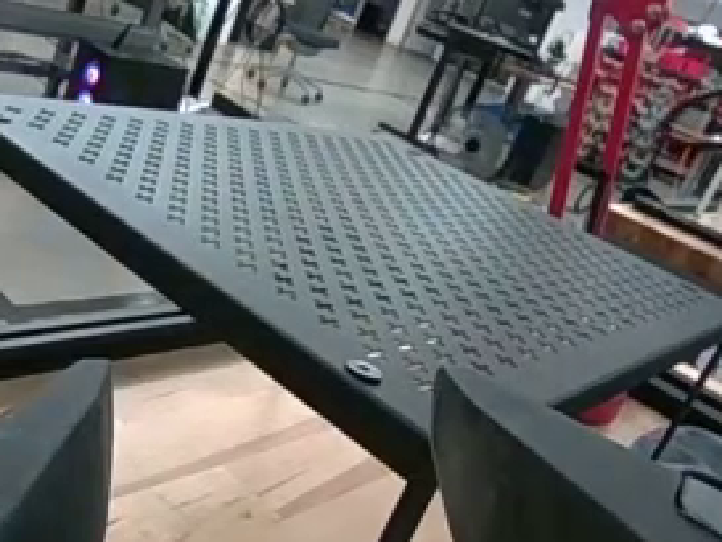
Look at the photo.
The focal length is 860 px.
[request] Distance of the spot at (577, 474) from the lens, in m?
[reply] 0.080 m from the camera.
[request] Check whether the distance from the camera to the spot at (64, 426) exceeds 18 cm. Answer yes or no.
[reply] no
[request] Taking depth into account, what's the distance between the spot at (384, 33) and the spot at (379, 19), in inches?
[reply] About 2.7 in apart.
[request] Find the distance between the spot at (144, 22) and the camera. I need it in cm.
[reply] It's 350.6 cm away.
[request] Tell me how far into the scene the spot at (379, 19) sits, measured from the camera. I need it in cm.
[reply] That's 426.0 cm.
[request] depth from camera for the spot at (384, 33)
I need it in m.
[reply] Estimated at 4.282 m.
